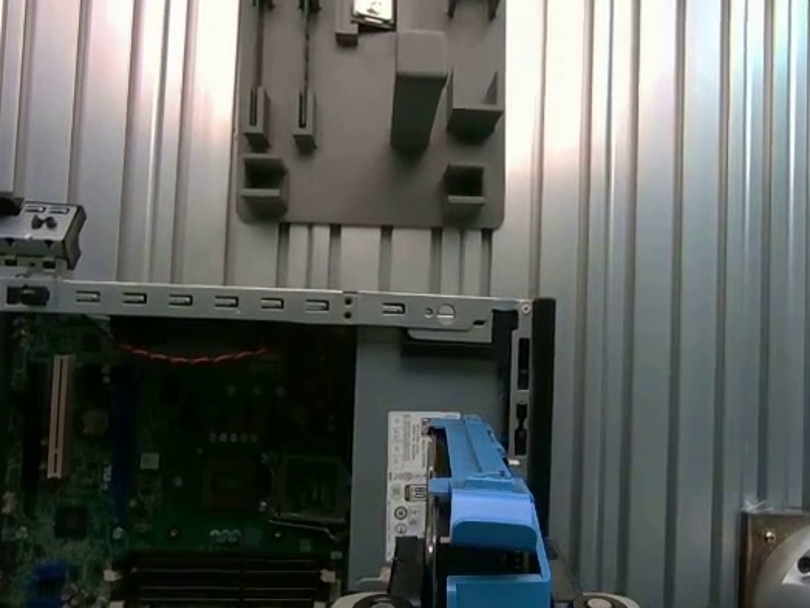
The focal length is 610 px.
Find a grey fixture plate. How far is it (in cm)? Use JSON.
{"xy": [371, 87], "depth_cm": 47.9}
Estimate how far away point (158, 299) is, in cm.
29.5
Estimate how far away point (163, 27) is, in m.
0.47
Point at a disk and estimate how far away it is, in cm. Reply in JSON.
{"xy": [486, 536], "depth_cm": 11.8}
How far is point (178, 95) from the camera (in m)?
0.47
